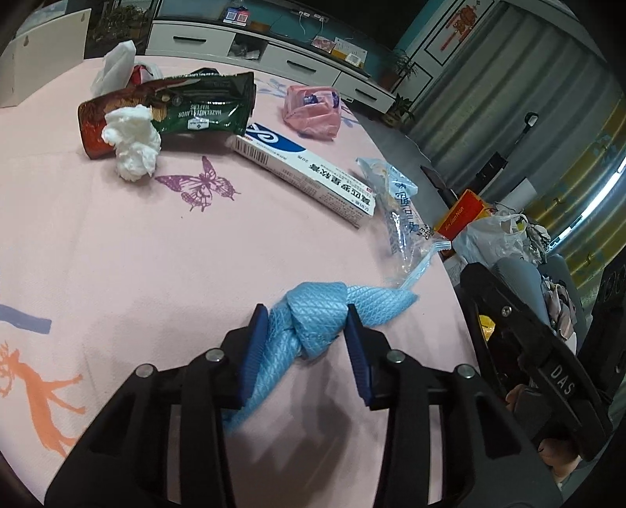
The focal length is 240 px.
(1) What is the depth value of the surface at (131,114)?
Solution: About 10.6 centimetres from the camera.
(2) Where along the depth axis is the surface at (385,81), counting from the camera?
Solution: It's roughly 180.5 centimetres from the lens.
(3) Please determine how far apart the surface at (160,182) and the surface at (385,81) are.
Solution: Approximately 248.8 centimetres.
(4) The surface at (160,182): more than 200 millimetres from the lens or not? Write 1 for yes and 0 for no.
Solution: 0
